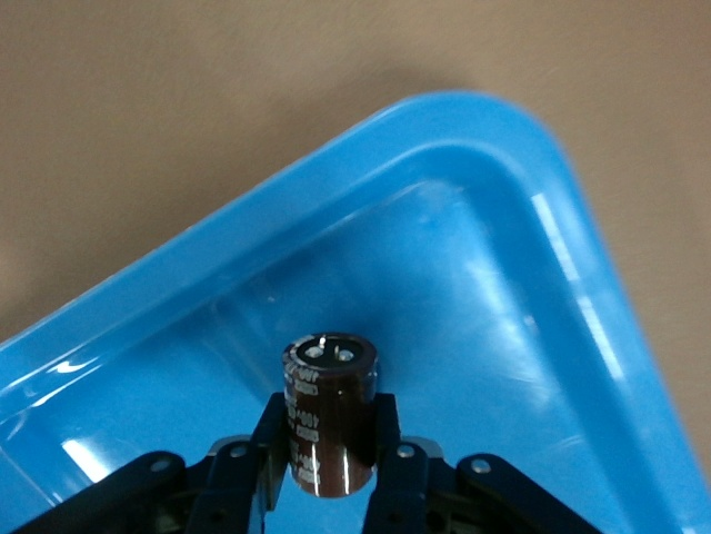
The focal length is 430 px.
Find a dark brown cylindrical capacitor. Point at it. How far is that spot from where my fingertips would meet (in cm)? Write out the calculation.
Where the fingertips would meet: at (332, 434), depth ~ 16.4 cm
Dark brown cylindrical capacitor: at (329, 367), depth ~ 12.4 cm
Forward = object depth - fingertip depth = 12.4 - 16.4 = -4.0 cm
Right of the fingertips ~ 0.2 cm
Down from the fingertips ~ -3.5 cm
Straight-line distance = sqrt(forward**2 + right**2 + down**2) = sqrt((-4.0)**2 + 0.2**2 + (-3.5)**2) = 5.3 cm
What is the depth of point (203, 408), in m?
0.170
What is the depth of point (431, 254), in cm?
14.9
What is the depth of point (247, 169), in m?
0.146
